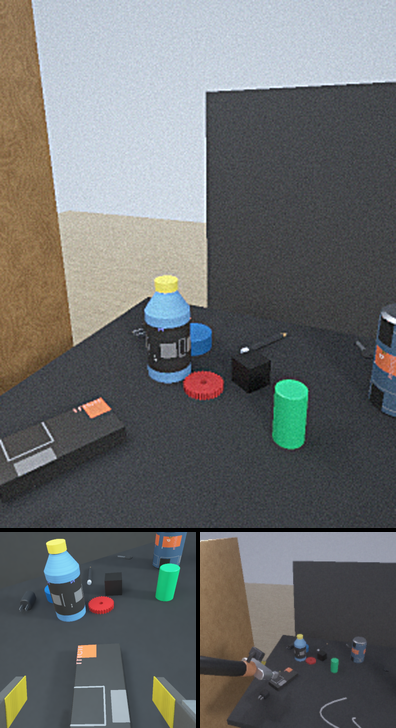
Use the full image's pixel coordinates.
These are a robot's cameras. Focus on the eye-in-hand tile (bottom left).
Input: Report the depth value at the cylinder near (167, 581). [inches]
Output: 13.3 in
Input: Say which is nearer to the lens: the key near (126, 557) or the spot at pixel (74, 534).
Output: the key near (126, 557)
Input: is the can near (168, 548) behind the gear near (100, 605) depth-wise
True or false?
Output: true
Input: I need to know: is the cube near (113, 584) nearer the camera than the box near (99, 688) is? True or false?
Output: false
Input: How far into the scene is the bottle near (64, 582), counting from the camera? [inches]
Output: 11.4 in
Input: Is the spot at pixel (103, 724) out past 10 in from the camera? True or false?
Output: false
